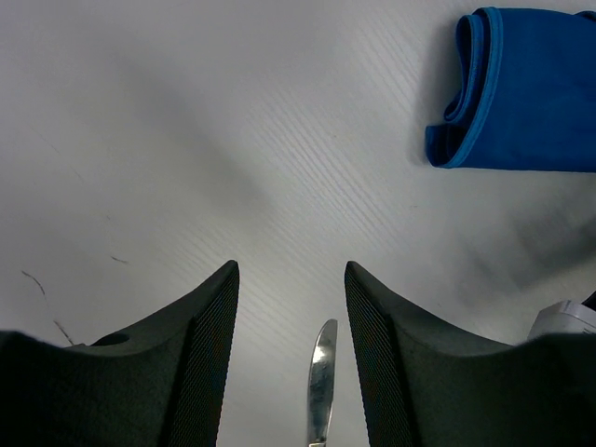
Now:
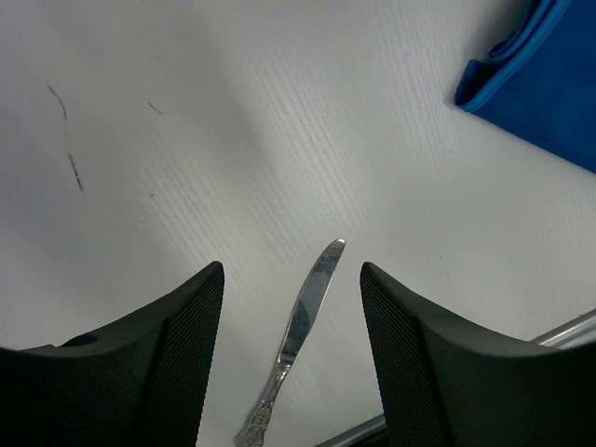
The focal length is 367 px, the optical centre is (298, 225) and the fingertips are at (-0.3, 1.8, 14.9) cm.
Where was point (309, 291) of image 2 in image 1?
[316, 373]
